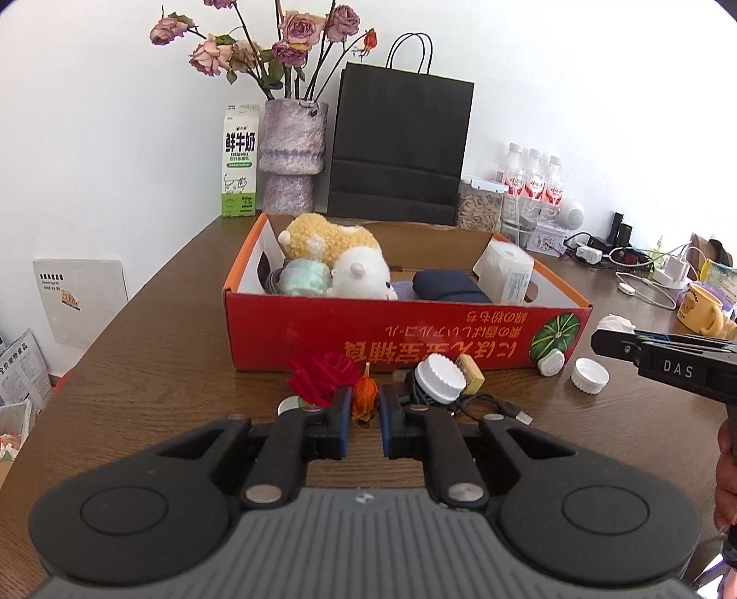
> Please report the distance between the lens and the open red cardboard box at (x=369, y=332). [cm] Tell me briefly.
25.1 centimetres, roughly.
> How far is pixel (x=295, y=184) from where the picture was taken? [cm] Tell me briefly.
Estimated at 62.3 centimetres.
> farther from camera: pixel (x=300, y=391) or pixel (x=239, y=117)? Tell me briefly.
Pixel (x=239, y=117), it's more distant.
